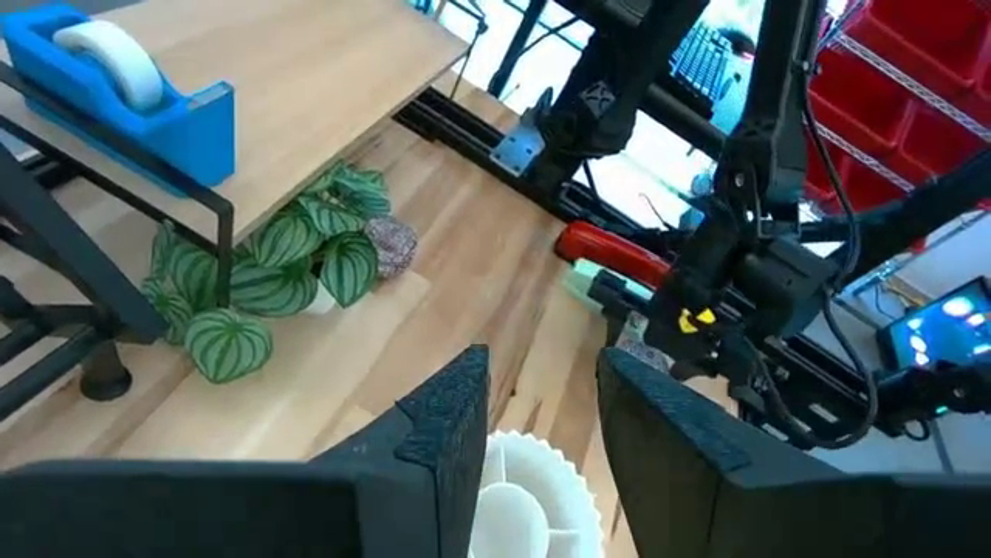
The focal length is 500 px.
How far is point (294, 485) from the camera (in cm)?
3.5
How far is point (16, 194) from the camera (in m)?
0.221
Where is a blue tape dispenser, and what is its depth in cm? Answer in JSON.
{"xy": [78, 55], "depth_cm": 26.5}
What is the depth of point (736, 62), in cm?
121.8
